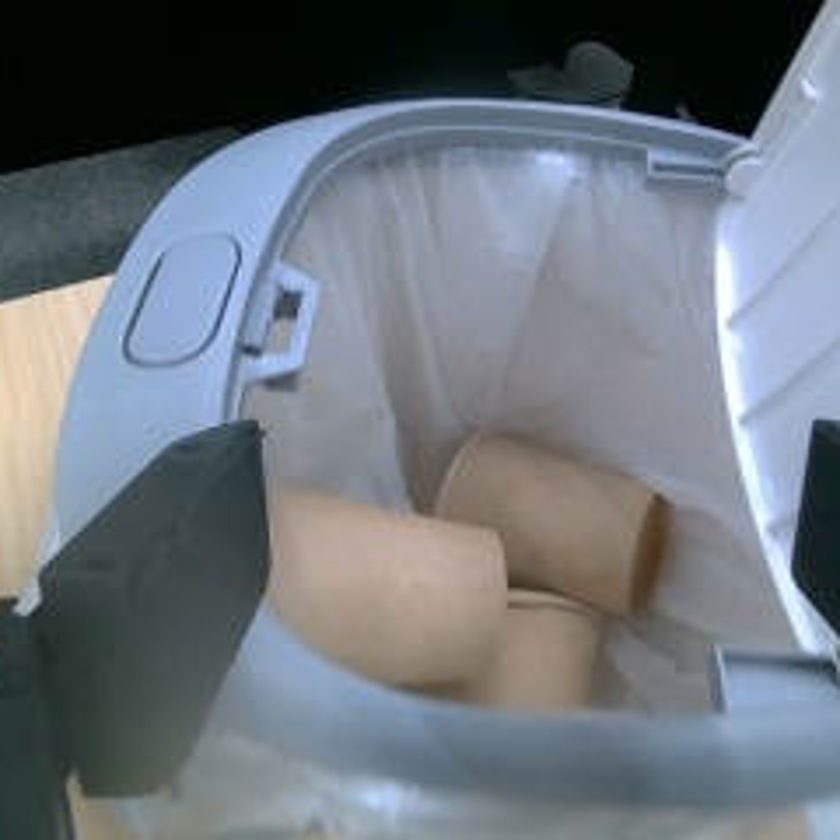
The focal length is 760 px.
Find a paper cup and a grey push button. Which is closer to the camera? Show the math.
Paper cup: pixel (575, 516), depth ~ 30.1 cm
Grey push button: pixel (183, 299), depth ~ 17.2 cm
Compare the depths: 17.2 < 30.1
Closer to the camera: grey push button
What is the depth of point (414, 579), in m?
0.250
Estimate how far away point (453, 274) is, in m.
0.268
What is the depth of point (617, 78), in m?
1.636
